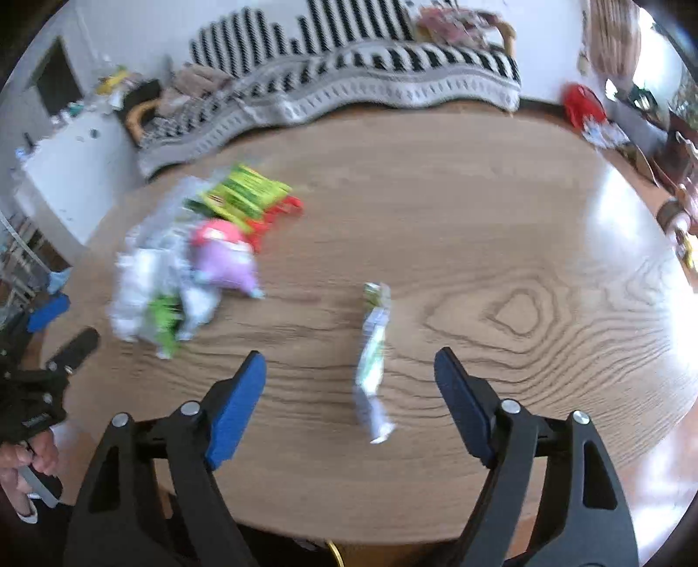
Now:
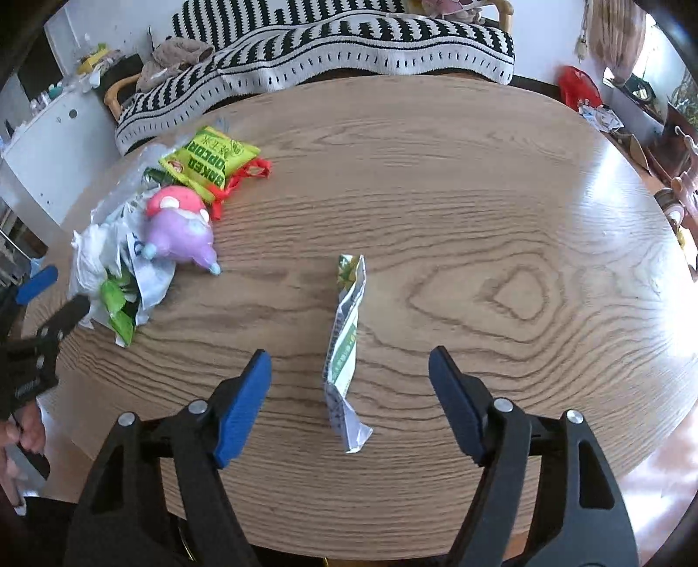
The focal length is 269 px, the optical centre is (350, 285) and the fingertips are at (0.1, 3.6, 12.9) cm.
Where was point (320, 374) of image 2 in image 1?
[350, 381]
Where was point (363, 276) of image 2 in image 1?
[385, 301]
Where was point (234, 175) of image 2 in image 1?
[270, 210]
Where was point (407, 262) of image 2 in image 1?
[423, 289]
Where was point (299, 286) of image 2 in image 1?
[330, 309]
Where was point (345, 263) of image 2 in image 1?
[369, 290]
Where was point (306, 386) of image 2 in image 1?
[338, 391]
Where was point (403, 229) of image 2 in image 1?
[419, 260]
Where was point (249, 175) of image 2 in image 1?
[283, 211]
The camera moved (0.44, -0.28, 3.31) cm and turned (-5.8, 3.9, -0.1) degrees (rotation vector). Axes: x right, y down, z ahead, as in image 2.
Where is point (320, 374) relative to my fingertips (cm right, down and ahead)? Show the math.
Match in image 1: (350, 381)
Lens distortion: too large to triangulate
Depth ≈ 13.9 cm
Right of the camera ≈ -1.6 cm
Down from the camera ≈ 4.8 cm
From the fingertips = (right, down, depth) − fingertips = (-1.6, 4.8, 13.9) − (0.1, 3.6, 12.9) = (-1.7, 1.2, 1.0) cm
Between the fingers? maybe
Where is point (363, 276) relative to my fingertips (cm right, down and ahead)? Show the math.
Match in image 1: (385, 301)
Lens distortion: small
Without the rotation = (385, 301) rotated by (5.8, -3.9, 0.1) degrees = (366, 274)
Parallax in x = 366 − 363 = 3 px, too small to triangulate
Depth ≈ 15.4 cm
Right of the camera = (x − centre x) × depth / focal length = (363 − 350) × 15.4 / 269 = 0.7 cm
Down from the camera = (y − centre y) × depth / focal length = (276 − 285) × 15.4 / 269 = -0.5 cm
From the fingertips = (right, down, depth) − fingertips = (0.7, -0.5, 15.4) − (0.1, 3.6, 12.9) = (0.6, -4.1, 2.5) cm
Between the fingers? no
